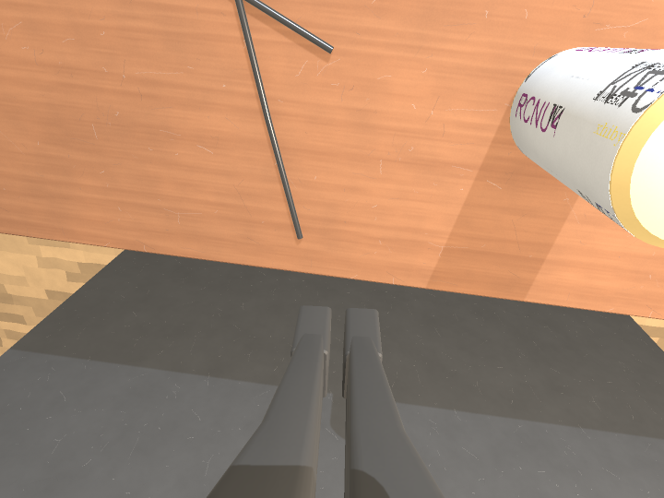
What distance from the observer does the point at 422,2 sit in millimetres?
218

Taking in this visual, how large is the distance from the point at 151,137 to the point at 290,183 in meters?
0.097

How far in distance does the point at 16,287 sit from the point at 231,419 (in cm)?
129.6

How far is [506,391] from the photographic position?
0.678 metres

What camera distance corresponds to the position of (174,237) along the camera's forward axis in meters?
0.301

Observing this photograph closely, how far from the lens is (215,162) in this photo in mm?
271

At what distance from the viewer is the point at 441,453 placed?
56.2 centimetres

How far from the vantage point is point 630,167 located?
13.3 centimetres

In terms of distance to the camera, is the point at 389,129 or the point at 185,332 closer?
the point at 389,129

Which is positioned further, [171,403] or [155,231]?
[171,403]

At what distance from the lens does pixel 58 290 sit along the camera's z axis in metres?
1.406

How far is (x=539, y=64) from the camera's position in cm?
22.3

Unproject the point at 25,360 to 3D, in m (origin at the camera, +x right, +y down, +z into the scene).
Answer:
(-0.491, 0.178, 0.633)

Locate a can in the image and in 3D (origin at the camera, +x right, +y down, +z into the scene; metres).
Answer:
(599, 131), at (0.099, -0.043, 0.146)

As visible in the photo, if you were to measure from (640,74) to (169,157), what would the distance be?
257 millimetres

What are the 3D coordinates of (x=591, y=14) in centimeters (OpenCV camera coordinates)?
(14.0, -12.7, 21.4)

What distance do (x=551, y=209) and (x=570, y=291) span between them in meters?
0.071
